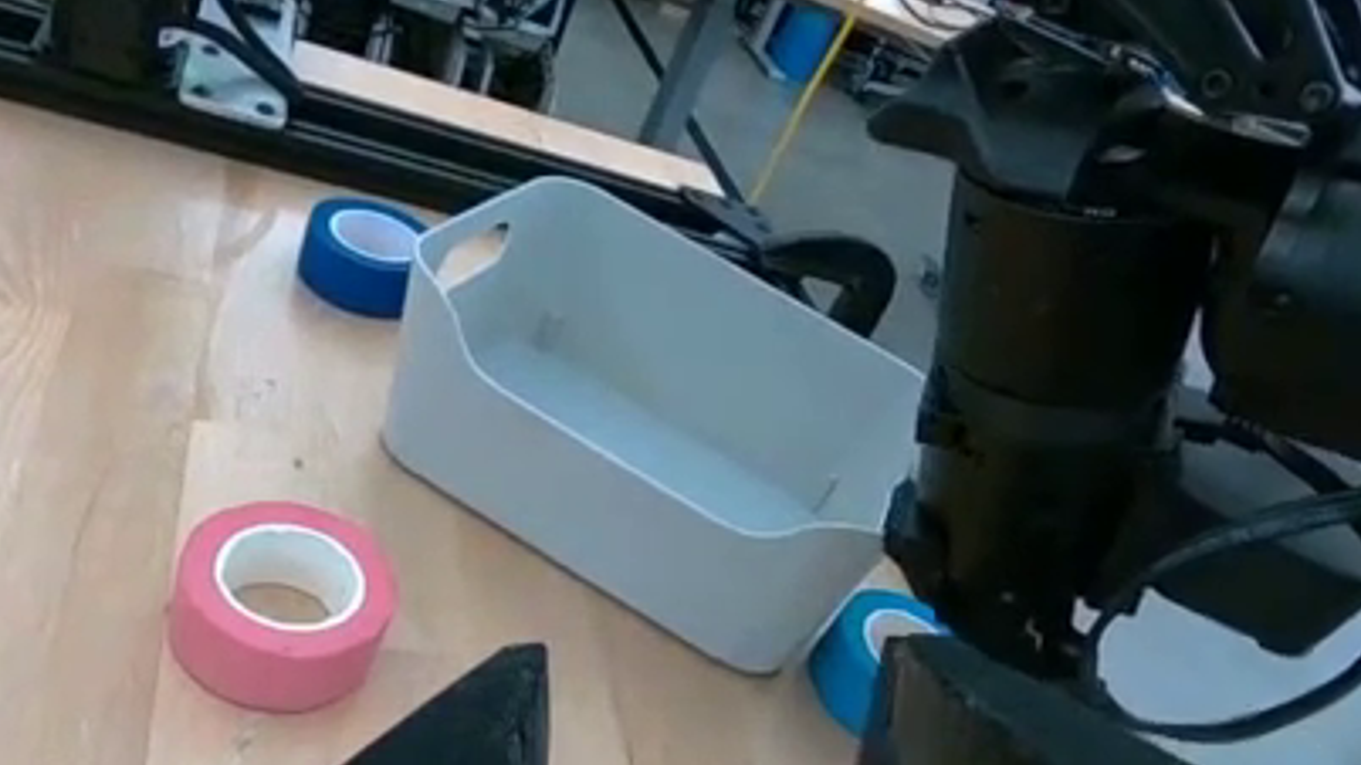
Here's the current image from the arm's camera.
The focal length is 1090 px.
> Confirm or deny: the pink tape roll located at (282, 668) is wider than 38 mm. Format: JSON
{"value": true}
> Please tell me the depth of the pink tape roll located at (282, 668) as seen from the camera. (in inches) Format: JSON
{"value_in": 11.8}
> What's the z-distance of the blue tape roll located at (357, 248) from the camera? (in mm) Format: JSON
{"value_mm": 472}
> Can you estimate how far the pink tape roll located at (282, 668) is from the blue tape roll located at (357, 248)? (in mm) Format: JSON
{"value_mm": 232}
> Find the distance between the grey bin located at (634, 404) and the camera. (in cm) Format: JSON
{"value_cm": 50.4}
